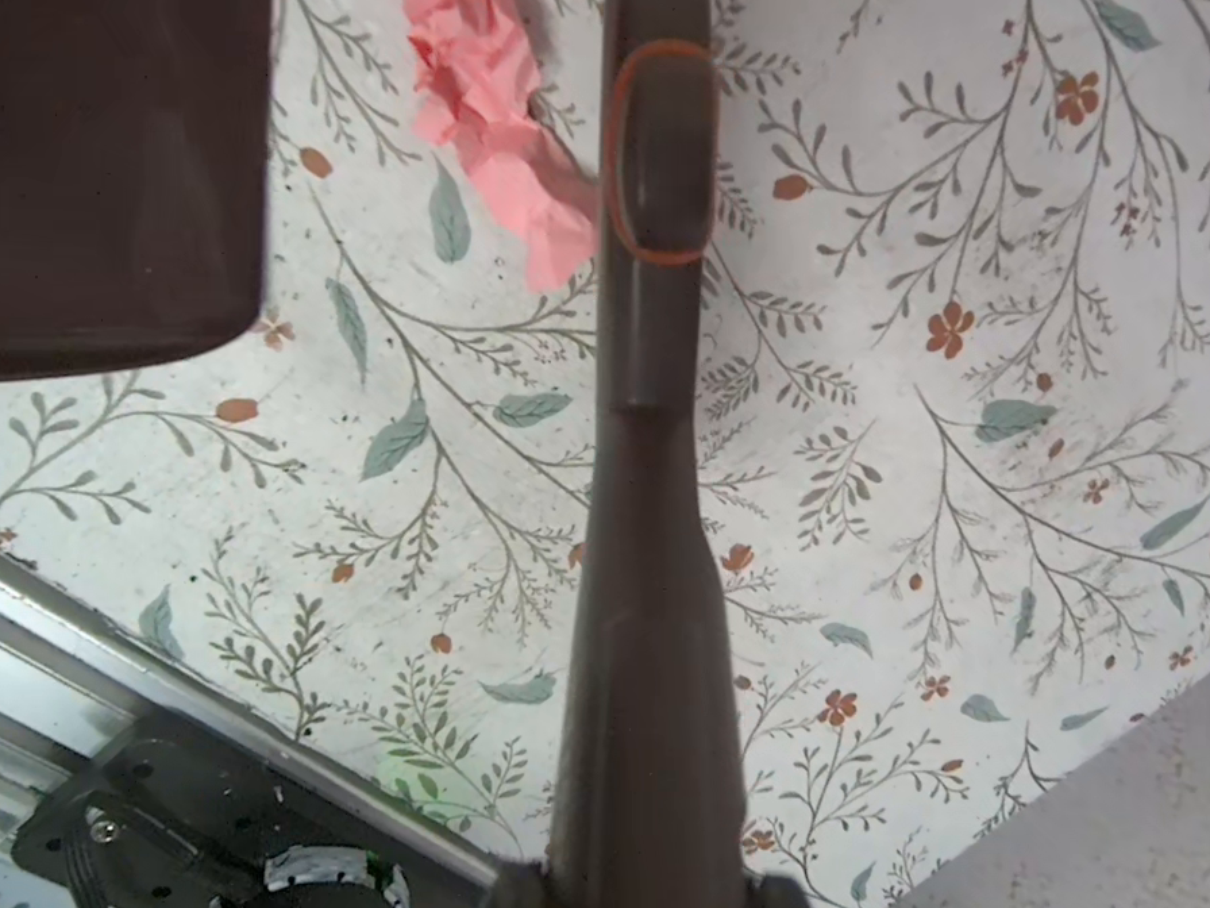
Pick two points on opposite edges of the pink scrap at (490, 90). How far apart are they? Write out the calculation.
True size ~ 3.4 cm
Edge pixels: (415, 121), (537, 72)
Size in the image = sqrt((537 - 415)**2 + (121 - 72)**2) = 131 px
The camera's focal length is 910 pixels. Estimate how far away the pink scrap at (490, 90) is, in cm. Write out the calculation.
Depth = focal length * true size / size in the image = 910 * 3.4 / 131 = 23.6 cm
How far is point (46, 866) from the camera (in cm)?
30.7
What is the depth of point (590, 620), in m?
0.107
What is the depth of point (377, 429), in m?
0.268
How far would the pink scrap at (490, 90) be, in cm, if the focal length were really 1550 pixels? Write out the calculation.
Depth = focal length * true size / size in the image = 1550 * 3.4 / 131 = 40.2 cm
